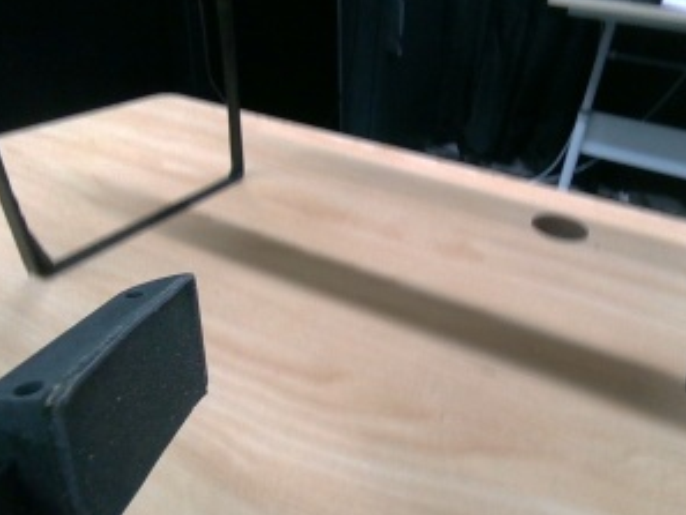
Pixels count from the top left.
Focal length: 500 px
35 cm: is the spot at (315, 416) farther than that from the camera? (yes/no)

No.

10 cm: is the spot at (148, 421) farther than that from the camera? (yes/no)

No.

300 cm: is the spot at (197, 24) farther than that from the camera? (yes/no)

No.

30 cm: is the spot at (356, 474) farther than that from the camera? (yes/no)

No.

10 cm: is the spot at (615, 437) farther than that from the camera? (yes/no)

Yes.

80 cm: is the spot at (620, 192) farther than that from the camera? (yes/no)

Yes.

